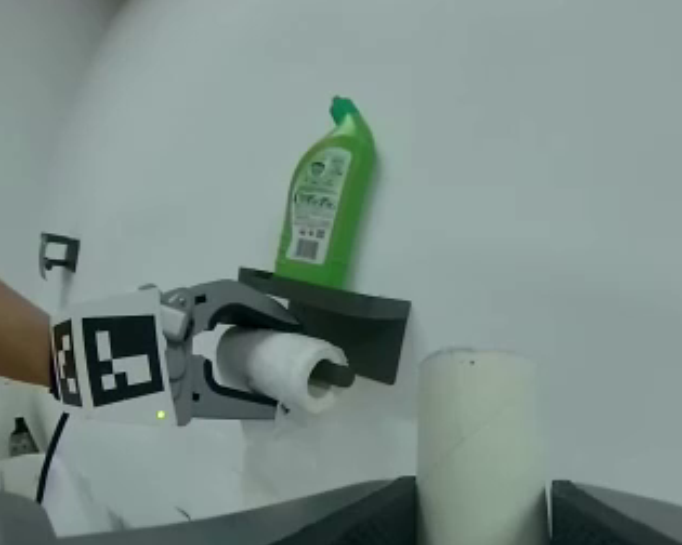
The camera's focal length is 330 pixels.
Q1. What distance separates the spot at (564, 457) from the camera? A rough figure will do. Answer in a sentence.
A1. Along the camera's viewing axis, the spot at (564, 457) is 24 cm out.

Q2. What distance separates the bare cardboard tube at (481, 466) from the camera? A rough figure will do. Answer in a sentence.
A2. Along the camera's viewing axis, the bare cardboard tube at (481, 466) is 8 cm out.

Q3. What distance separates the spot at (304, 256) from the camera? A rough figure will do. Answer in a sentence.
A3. Along the camera's viewing axis, the spot at (304, 256) is 39 cm out.

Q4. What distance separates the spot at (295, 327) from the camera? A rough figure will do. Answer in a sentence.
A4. Along the camera's viewing axis, the spot at (295, 327) is 34 cm out.

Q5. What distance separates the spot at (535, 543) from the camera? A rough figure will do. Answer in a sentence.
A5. Along the camera's viewing axis, the spot at (535, 543) is 7 cm out.

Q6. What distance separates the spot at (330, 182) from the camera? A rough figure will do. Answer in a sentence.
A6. Along the camera's viewing axis, the spot at (330, 182) is 39 cm out.

